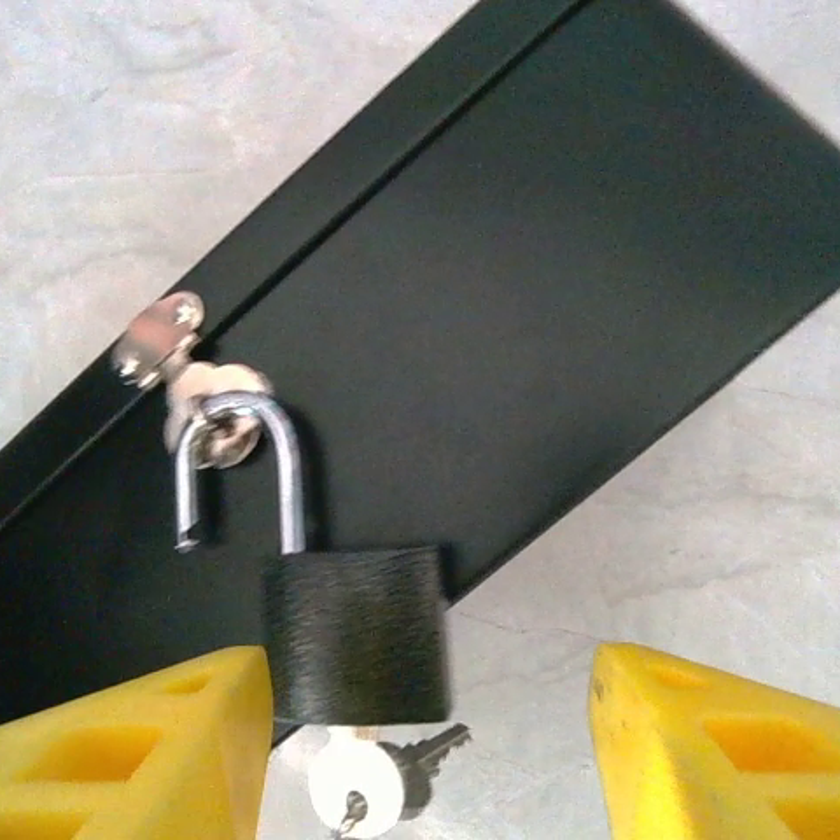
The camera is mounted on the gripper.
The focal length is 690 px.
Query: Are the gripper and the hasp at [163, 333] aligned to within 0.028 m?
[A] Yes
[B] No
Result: [B] No
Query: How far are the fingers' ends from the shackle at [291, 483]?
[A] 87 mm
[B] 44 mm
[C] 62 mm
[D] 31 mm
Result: [C] 62 mm
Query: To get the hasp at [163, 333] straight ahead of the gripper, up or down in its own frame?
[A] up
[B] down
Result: [A] up
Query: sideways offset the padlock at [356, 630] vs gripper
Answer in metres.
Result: Left: 0.013 m.
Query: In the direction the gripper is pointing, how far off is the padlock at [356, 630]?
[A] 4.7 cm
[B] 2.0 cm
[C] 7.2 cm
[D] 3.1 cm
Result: [D] 3.1 cm
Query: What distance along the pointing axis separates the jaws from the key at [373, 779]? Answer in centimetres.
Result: 1.5 cm.
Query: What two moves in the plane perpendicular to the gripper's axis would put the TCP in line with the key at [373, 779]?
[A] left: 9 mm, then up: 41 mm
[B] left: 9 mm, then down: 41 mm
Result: [B] left: 9 mm, then down: 41 mm
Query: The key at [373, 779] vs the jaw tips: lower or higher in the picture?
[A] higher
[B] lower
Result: [B] lower
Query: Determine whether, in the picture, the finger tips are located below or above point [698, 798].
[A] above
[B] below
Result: [A] above
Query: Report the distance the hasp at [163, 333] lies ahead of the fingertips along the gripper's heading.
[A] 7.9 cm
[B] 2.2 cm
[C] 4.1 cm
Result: [A] 7.9 cm
